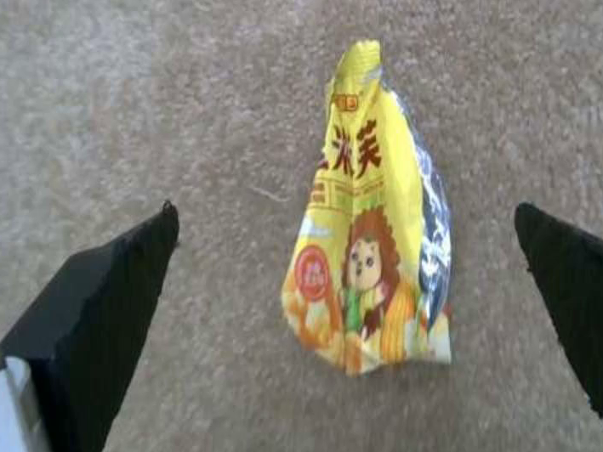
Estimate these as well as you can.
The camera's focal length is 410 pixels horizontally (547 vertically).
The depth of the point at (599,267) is 9 cm.
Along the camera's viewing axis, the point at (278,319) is 24 cm out.
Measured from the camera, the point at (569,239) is 10 cm away.
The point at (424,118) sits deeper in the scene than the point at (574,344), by 12 cm.
